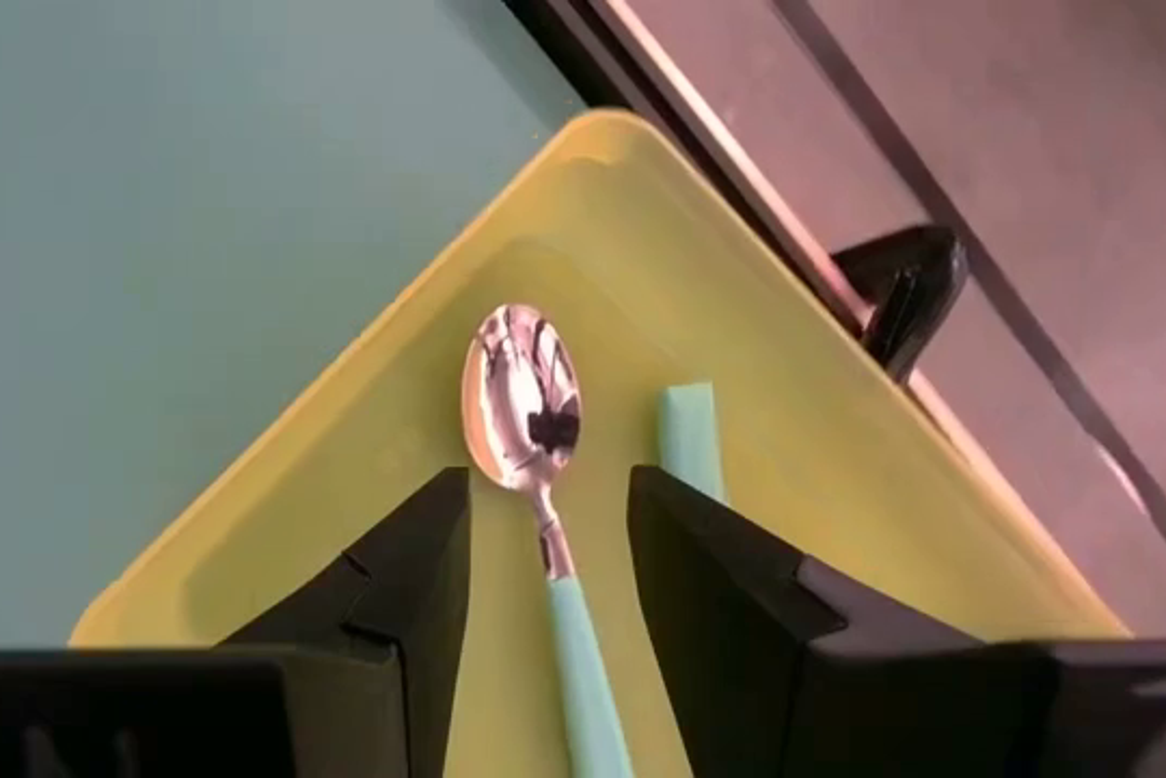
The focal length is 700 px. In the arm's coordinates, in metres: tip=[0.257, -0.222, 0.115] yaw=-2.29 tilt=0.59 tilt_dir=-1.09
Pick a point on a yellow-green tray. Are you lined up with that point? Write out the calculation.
Yellow-green tray: pixel (353, 452)
Spot straight below the gripper: (448, 515)
Gap right in the picture ≈ -0.029 m
Gap up in the picture ≈ 0.018 m
Picture right, in the arm's axes = (cos(yaw), sin(yaw)) = (cos(-2.29), sin(-2.29)) = (-0.659, -0.752)
Picture up, in the arm's axes = (-sin(yaw), cos(yaw)) = (0.752, -0.659)
Move = gap right * picture right + gap up * picture up = -0.029 * (-0.659, -0.752) + 0.018 * (0.752, -0.659) = (0.033, 0.010) m
Goal = tip + move = (0.257, -0.222) + (0.033, 0.010) = (0.290, -0.212) m
Length of the move = sqrt(0.033^2 + 0.010^2) = 0.034 m
Lined up (within 0.02 m)? 0.034 >= 0.02, so no
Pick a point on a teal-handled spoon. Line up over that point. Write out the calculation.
Teal-handled spoon: pixel (536, 467)
Spot straight below the gripper: (448, 515)
Gap right in the picture ≈ 0.021 m
Gap up in the picture ≈ 0.013 m
Picture right, in the arm's axes = (cos(yaw), sin(yaw)) = (cos(-2.29), sin(-2.29)) = (-0.659, -0.752)
Picture up, in the arm's axes = (-sin(yaw), cos(yaw)) = (0.752, -0.659)
Move = gap right * picture right + gap up * picture up = 0.021 * (-0.659, -0.752) + 0.013 * (0.752, -0.659) = (-0.004, -0.024) m
Goal = tip + move = (0.257, -0.222) + (-0.004, -0.024) = (0.253, -0.246) m
Length of the move = sqrt((-0.004)^2 + (-0.024)^2) = 0.024 m
Lined up to begin with (within 0.02 m)? 0.024 >= 0.02, so no
